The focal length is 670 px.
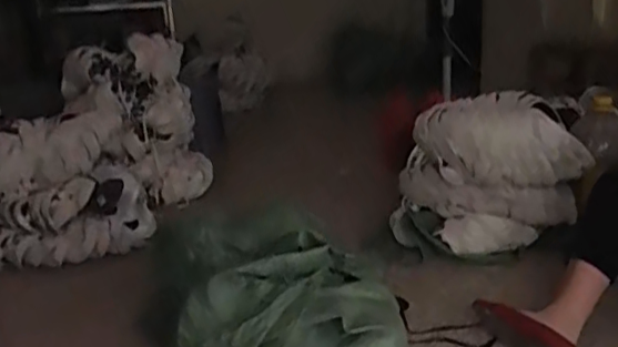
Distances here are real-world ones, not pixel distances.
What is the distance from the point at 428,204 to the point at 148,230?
722 mm

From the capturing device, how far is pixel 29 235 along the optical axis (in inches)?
58.07

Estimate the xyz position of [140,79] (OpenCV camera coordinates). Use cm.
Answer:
(-37.9, -21.2, 150.5)

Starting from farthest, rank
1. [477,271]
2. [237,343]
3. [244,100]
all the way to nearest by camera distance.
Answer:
[244,100]
[477,271]
[237,343]

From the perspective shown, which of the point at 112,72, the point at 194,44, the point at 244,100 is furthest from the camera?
the point at 244,100

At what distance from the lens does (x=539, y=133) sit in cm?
169.0

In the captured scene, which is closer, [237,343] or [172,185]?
[237,343]

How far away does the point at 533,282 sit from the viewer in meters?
1.705

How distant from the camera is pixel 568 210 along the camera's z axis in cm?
178.0

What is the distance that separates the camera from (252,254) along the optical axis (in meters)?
1.295

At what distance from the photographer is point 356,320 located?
1.220 m

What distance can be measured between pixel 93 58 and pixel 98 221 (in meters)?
0.376

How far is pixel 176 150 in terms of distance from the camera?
181.7cm

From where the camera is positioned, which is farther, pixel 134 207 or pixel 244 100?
pixel 244 100

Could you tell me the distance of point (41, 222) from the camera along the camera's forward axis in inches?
56.67

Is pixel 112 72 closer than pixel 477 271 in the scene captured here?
Yes

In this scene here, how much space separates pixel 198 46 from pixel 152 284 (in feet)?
4.303

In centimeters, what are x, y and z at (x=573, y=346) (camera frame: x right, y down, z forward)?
(51.7, 33.9, 131.3)

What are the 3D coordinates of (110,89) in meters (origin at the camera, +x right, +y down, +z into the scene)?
(-0.455, -0.193, 1.537)

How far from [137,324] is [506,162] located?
37.30 inches

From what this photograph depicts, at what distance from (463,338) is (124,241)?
0.822 m

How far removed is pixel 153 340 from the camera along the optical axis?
4.726 ft

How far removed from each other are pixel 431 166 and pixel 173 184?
27.08 inches
